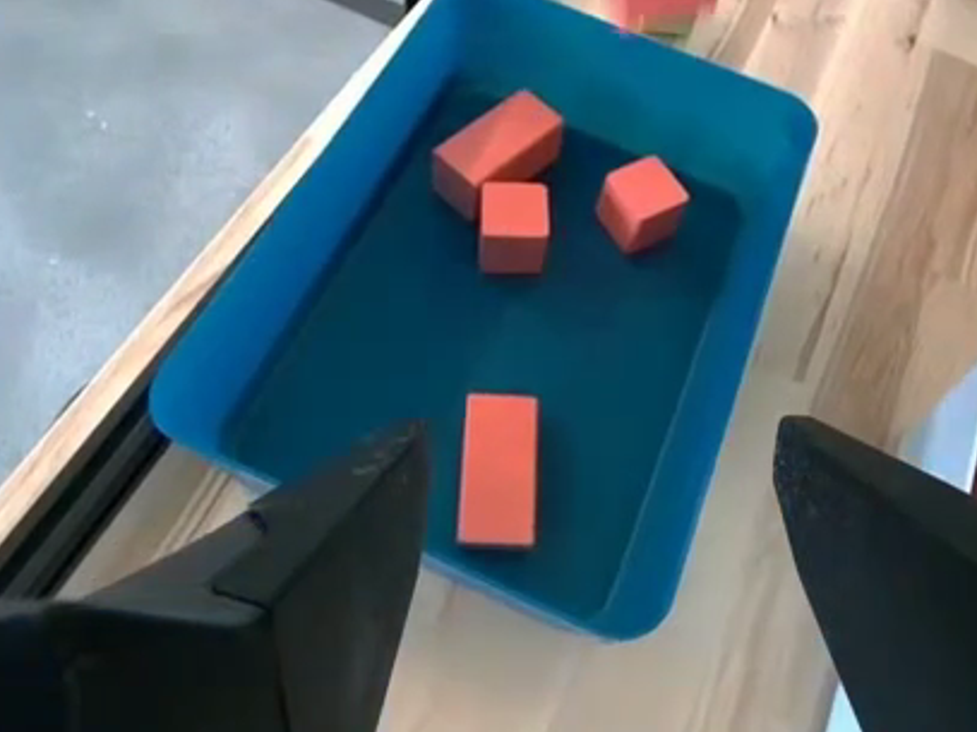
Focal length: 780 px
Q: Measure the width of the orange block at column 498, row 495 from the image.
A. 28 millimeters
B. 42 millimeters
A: A.
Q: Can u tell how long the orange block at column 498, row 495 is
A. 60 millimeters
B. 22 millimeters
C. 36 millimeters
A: A.
